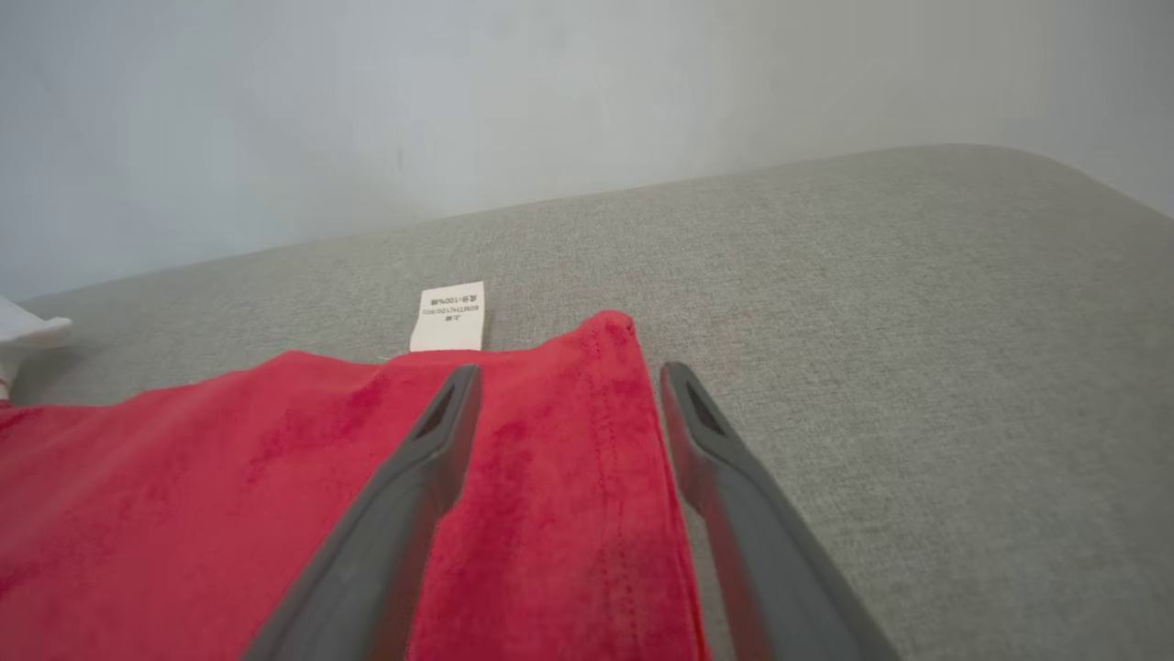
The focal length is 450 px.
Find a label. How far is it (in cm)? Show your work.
Location: (449, 316)
Endpoints: (417, 317), (484, 315)
Apparent span = √((484 − 417)² + (317 − 315)²) = 67 px
Actual span ≈ 2.8 cm
Depth = focal length × actual span ÷ apparent span = 450 × 2.8 ÷ 67 = 18.8 cm
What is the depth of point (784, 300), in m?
0.173
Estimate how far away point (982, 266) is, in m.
0.178
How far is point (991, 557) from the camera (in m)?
0.101
